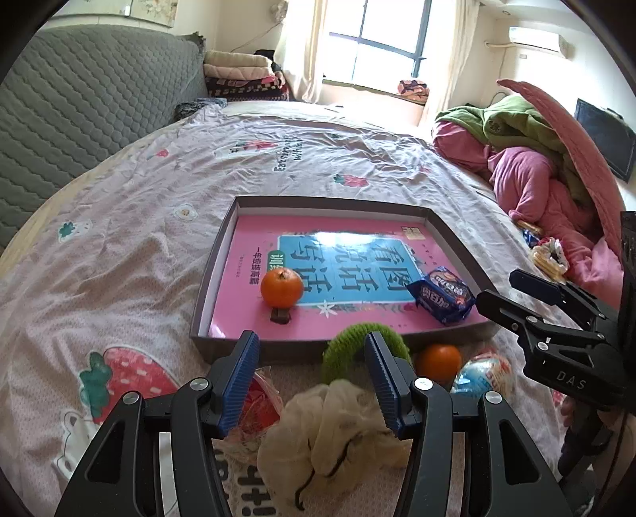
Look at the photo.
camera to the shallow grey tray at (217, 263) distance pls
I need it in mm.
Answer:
approximately 236 mm
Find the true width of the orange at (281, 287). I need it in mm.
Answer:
approximately 38 mm
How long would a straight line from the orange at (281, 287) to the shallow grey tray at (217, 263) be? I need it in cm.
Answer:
approximately 7.9 cm
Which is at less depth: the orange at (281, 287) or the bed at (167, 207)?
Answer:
the orange
